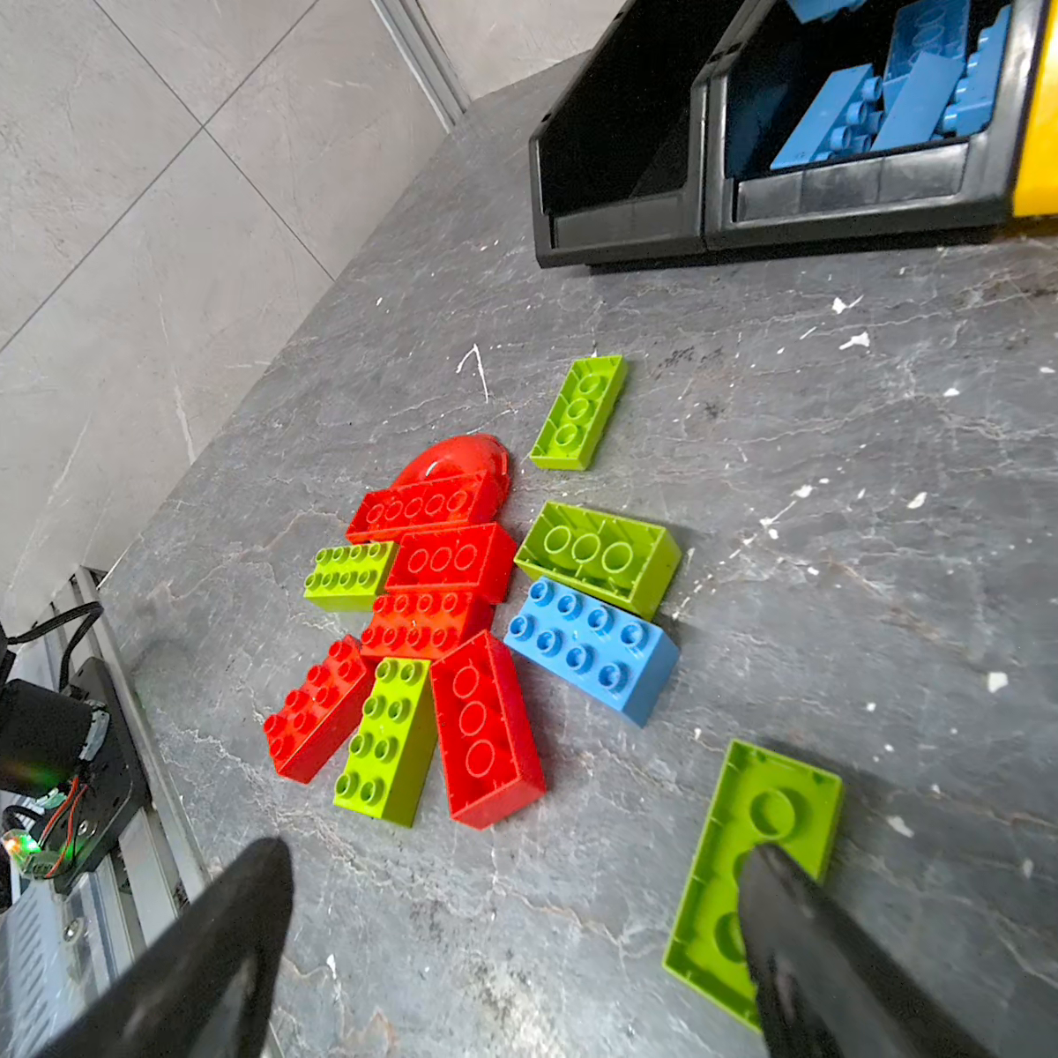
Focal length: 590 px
The maximum extent of the blue brick at x=614, y=655 is roughly 6.6 cm.
The blue brick at x=614, y=655 is roughly 3.1 cm across.
The lime brick at x=584, y=402 and the blue brick at x=614, y=655 are 14.1 cm apart.
